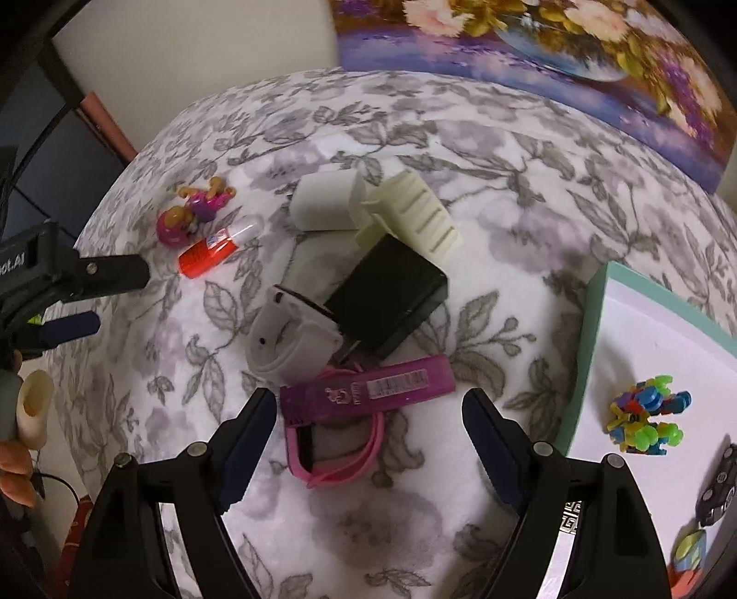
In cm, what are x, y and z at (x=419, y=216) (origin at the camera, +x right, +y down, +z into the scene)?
(2.5, -4.8, 13.0)

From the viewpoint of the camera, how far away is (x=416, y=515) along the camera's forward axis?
0.115 metres

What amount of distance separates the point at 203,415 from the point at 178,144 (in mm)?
472

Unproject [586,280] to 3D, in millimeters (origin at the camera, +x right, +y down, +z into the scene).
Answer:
(137, -22, 138)

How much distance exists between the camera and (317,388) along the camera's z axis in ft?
0.413

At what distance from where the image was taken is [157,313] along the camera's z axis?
0.651 ft

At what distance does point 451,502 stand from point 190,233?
0.940 feet

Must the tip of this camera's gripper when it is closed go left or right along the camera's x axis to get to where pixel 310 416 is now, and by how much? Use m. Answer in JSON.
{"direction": "left", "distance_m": 0.027}

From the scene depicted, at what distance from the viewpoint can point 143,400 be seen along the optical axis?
0.171 metres

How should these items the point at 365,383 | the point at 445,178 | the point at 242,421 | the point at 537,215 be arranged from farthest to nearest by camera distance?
1. the point at 445,178
2. the point at 537,215
3. the point at 365,383
4. the point at 242,421

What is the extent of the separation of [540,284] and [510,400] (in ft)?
0.229

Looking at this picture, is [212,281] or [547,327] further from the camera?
[212,281]

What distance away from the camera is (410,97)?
24.2cm

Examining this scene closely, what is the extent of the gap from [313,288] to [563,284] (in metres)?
0.155

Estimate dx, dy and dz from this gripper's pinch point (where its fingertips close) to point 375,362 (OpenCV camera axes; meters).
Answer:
(0.003, -0.012, 0.018)

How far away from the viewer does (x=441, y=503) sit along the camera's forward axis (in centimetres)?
11.5

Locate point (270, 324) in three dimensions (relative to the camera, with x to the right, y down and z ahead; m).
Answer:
(-0.057, 0.005, 0.159)

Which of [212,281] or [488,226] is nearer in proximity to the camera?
[488,226]

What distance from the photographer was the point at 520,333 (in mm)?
138

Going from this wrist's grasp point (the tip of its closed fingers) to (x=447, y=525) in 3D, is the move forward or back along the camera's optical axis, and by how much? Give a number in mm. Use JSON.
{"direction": "back", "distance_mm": 19}

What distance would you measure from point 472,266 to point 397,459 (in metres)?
0.115

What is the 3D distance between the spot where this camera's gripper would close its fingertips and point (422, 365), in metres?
0.028

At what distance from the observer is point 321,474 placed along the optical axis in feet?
0.392

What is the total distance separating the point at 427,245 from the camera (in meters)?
0.134

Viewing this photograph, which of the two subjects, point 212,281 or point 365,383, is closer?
point 365,383

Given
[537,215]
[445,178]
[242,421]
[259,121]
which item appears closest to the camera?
[242,421]
